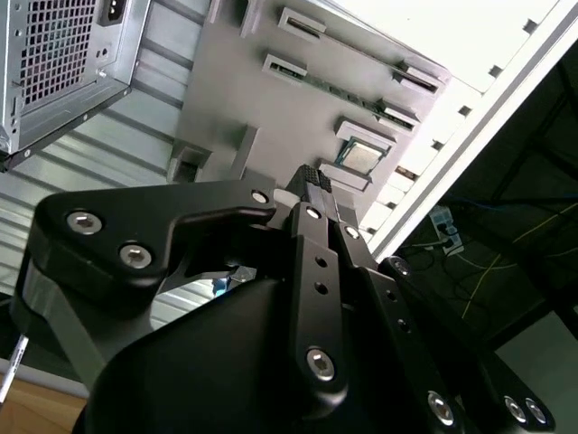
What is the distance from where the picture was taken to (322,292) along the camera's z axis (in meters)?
0.09

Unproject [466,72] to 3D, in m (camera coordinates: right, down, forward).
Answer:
(0.161, -0.128, 0.319)

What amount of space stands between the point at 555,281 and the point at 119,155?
1735mm

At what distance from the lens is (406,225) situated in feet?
1.34

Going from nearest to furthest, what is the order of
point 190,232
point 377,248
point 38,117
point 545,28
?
1. point 190,232
2. point 38,117
3. point 545,28
4. point 377,248

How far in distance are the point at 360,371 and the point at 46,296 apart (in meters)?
0.07

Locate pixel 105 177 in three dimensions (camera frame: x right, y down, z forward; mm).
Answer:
(-203, -42, 395)

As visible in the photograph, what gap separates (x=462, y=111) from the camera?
13.43 inches

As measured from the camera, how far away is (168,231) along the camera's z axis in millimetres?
82

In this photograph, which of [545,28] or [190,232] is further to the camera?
[545,28]

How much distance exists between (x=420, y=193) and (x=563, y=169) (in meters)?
0.95

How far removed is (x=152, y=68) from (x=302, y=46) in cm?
14.1

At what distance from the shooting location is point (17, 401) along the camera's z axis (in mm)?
829

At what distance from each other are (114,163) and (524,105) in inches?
47.27

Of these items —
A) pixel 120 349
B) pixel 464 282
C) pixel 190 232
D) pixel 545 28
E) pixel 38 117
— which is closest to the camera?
pixel 120 349

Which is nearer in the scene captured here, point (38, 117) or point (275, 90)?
point (38, 117)

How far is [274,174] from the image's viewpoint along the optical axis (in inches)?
14.75

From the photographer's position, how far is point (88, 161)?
1.264 ft

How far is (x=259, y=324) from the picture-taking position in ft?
0.25

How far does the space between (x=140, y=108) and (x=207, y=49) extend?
9.3cm

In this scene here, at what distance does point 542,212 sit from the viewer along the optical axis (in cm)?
130.7

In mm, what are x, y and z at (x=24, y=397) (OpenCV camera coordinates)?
(-623, 431, 837)

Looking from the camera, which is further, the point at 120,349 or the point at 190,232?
the point at 190,232
